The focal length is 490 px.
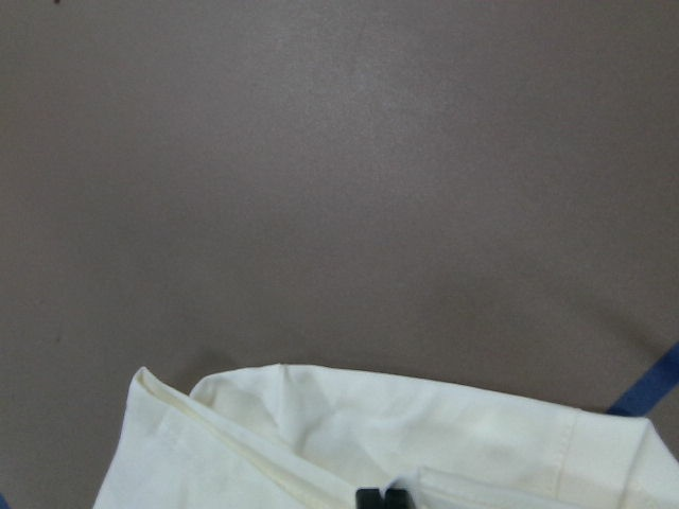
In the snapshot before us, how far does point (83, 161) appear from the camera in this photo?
244 millimetres

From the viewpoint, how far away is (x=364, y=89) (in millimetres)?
215

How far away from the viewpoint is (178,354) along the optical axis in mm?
219

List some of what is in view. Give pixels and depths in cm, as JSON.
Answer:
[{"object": "T-shirt", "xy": [424, 435], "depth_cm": 18.3}]

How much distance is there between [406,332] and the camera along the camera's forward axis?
198mm

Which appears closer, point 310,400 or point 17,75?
point 310,400

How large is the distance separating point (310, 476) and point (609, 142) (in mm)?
172

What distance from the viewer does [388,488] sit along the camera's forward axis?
16.2 cm

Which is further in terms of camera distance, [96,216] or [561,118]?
[96,216]

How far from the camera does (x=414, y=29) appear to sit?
8.41 inches

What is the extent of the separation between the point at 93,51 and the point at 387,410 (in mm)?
228

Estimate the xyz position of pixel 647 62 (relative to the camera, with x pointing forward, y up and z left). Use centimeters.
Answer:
(19.0, 7.4, -11.9)

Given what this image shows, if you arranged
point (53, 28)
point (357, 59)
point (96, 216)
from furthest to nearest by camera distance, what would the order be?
point (53, 28)
point (96, 216)
point (357, 59)

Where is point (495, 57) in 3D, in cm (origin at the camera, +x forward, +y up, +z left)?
(20.4, 8.1, -6.4)

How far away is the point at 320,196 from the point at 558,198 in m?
0.10

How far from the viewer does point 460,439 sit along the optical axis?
0.18m

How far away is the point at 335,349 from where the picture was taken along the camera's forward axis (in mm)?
203

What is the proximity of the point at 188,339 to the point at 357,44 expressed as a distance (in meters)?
0.15
